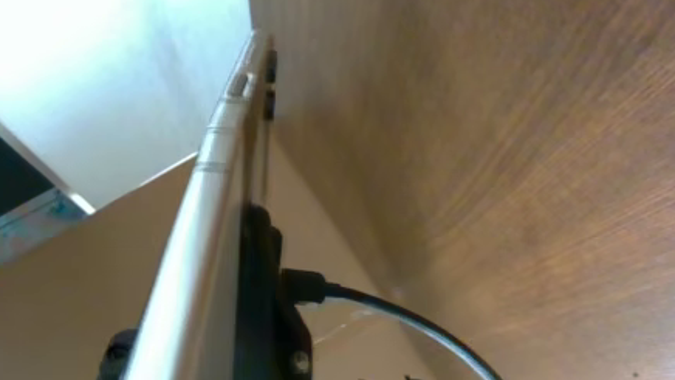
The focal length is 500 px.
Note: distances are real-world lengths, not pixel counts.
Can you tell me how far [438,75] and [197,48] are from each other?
43.4 cm

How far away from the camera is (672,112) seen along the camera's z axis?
0.244m

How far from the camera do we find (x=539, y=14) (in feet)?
0.930

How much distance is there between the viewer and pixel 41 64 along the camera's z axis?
1.875 feet

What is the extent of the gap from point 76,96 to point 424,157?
18.50 inches

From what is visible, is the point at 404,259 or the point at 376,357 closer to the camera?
the point at 404,259

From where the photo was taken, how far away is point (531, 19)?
0.949 feet

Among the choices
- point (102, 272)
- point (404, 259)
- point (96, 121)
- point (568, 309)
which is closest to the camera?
point (568, 309)

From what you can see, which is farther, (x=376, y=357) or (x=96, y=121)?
(x=376, y=357)

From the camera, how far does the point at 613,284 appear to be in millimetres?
333

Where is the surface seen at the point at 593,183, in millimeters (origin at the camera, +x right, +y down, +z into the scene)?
(150, -3, 308)

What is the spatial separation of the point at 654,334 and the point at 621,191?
101 mm

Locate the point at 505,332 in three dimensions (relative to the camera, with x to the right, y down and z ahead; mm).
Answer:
(164, 141, 502)

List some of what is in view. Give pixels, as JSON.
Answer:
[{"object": "phone", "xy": [206, 205]}, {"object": "charger cable", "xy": [455, 346]}]

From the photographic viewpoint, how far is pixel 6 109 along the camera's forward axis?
0.595 metres

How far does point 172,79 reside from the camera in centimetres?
73.0

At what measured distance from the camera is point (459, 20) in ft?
1.123

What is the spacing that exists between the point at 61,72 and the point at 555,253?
578 mm
